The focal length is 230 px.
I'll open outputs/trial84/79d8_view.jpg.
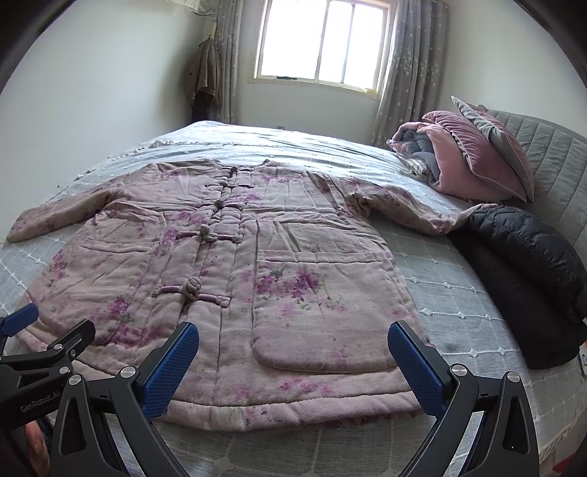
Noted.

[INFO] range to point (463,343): 22 centimeters.
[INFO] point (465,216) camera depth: 40 centimeters.
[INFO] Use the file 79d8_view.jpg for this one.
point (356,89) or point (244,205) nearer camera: Point (244,205).
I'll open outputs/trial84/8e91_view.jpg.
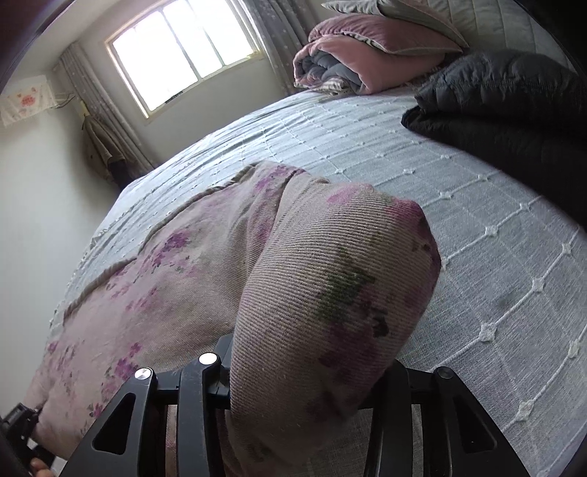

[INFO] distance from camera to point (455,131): 25 centimeters.
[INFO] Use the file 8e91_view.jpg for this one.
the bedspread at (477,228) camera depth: 17 centimeters.
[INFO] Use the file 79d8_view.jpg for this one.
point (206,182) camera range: 45 centimeters.
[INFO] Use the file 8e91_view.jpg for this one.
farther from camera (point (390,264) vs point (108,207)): Point (108,207).
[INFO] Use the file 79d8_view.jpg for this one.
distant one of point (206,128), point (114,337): Point (206,128).
